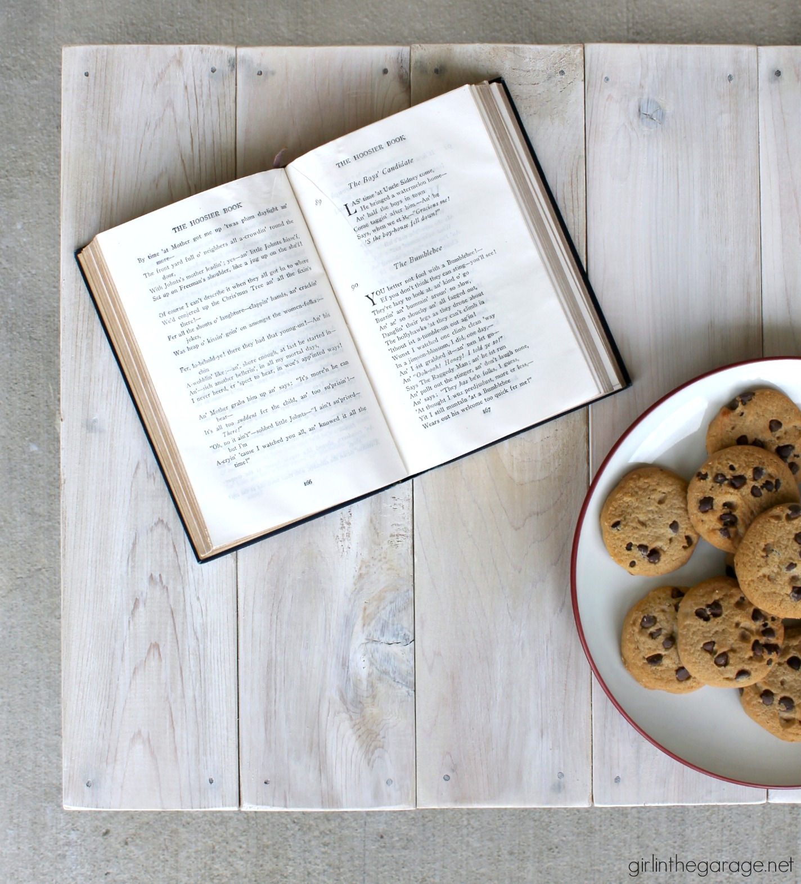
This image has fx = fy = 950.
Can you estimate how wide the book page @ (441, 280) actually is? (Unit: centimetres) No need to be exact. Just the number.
12
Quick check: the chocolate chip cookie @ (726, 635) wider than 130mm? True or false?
false
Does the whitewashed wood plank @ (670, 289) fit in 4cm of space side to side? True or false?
false
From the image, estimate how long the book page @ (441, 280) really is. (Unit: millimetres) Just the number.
194
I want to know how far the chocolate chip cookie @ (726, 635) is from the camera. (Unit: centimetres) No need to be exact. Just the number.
52
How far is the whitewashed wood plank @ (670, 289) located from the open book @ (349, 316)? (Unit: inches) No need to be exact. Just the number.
8
